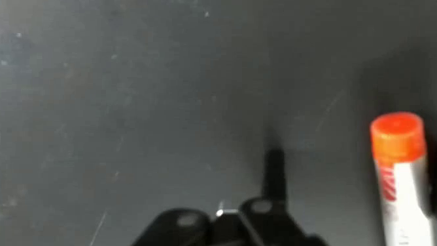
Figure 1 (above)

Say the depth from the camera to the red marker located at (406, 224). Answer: 0.158 metres.
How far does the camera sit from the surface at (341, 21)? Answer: 0.143 metres.
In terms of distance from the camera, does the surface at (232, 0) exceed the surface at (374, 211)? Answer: No.
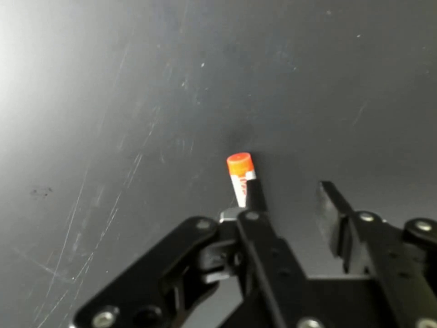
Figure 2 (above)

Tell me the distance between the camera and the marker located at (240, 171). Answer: 0.225 metres.
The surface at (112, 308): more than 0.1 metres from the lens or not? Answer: No.
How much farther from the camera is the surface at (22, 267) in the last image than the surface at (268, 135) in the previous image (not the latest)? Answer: 0.148 metres.
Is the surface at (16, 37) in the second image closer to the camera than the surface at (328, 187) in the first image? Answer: No.
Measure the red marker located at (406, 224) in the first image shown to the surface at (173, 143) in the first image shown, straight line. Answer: 0.084 metres.
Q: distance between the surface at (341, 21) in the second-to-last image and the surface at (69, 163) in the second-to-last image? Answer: 0.105 metres.
